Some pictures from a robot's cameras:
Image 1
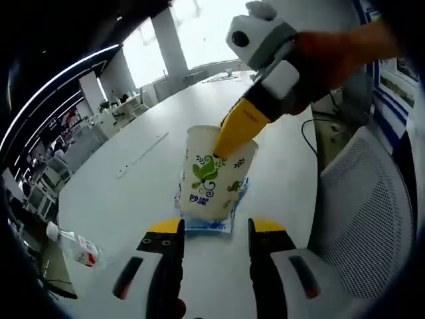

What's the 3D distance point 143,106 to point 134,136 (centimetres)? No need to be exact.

242 cm

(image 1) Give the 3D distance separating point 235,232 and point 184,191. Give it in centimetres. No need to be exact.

15 cm

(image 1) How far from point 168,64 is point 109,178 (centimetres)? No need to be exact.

318 cm

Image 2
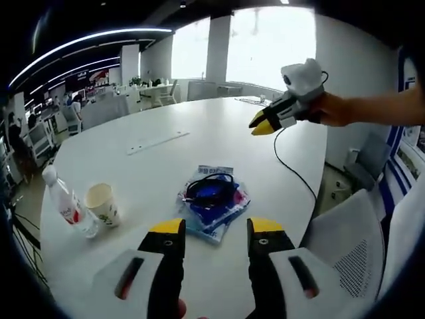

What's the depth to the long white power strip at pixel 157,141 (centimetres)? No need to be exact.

54 cm

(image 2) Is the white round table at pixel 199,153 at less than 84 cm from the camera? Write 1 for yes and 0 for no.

1

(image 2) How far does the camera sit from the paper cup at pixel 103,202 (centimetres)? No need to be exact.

19 cm

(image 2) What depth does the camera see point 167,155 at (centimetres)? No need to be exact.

46 cm

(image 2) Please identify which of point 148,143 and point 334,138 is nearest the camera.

Point 148,143

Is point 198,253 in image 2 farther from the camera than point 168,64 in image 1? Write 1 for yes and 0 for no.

0

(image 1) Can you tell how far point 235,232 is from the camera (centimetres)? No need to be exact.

22 cm

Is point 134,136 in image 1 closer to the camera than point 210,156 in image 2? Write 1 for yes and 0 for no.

0

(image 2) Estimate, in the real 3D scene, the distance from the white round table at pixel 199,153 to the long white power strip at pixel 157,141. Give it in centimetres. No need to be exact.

20 cm

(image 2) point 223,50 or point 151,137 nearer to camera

Point 151,137

